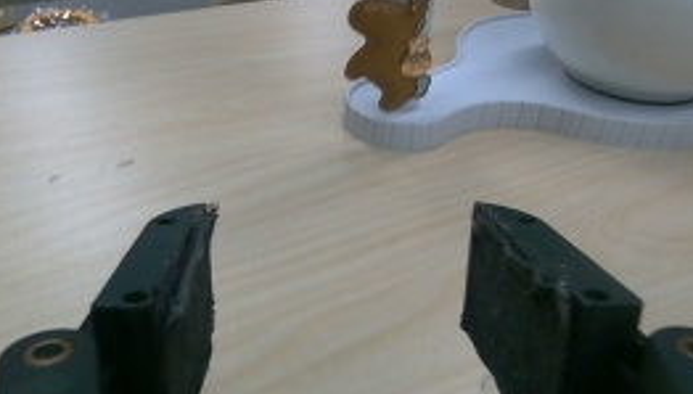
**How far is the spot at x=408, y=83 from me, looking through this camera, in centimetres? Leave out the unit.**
28.8

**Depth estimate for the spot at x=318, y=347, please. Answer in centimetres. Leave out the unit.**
18.8

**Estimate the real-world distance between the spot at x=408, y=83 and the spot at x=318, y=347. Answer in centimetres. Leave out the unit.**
15.0

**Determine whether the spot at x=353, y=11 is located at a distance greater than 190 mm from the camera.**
Yes

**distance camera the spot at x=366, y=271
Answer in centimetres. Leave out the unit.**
22.1

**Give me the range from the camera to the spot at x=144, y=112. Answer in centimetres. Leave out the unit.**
30.6

